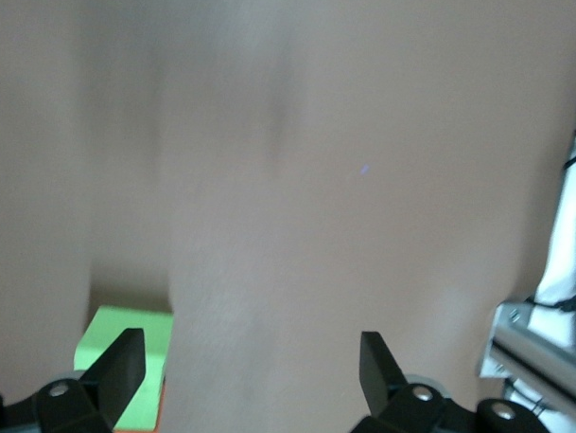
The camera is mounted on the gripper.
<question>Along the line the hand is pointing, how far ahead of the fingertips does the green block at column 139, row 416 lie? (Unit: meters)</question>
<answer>Looks like 0.080 m.</answer>
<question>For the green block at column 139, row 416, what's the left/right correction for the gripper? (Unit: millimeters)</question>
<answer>Best guess: 85 mm left.</answer>
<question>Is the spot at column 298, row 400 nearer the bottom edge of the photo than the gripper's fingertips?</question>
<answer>Yes.</answer>
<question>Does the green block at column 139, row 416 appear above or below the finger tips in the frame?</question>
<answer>In the frame, the green block at column 139, row 416 is below the finger tips.</answer>
